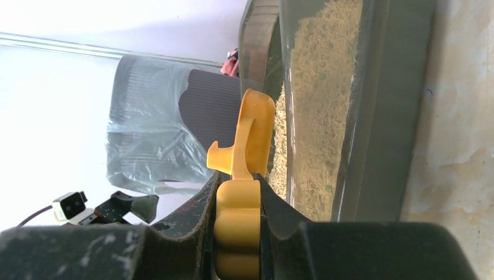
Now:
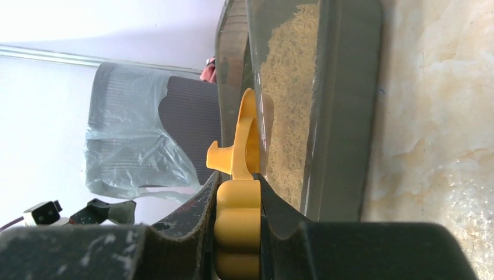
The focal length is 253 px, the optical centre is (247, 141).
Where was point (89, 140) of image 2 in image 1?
[110, 133]
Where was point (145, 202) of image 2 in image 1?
[166, 196]
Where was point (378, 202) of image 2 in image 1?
[419, 216]
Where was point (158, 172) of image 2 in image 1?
[177, 168]
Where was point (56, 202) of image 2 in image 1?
[82, 192]
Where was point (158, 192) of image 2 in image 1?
[177, 187]
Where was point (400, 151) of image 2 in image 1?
[450, 161]
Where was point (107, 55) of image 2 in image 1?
[130, 48]
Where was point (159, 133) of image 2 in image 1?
[179, 128]
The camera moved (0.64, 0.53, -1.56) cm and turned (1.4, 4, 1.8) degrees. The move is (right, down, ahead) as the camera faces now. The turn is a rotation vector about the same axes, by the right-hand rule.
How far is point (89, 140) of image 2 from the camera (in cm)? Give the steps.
Match in image 1: (110, 133)
Lens distortion: small
Corrected for the turn = (110, 133) rotated by (-1.4, -4, -1.8) degrees = (86, 144)
Disparity in y = 144 - 140 = 4 px, too small to triangulate
Estimated depth ≈ 39.4 cm
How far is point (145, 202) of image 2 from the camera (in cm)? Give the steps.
Match in image 1: (166, 196)
Lens distortion: small
Corrected for the turn = (166, 196) rotated by (-1.4, -4, -1.8) degrees = (147, 207)
Disparity in y = 207 - 202 = 5 px, too small to triangulate
Estimated depth ≈ 91.2 cm
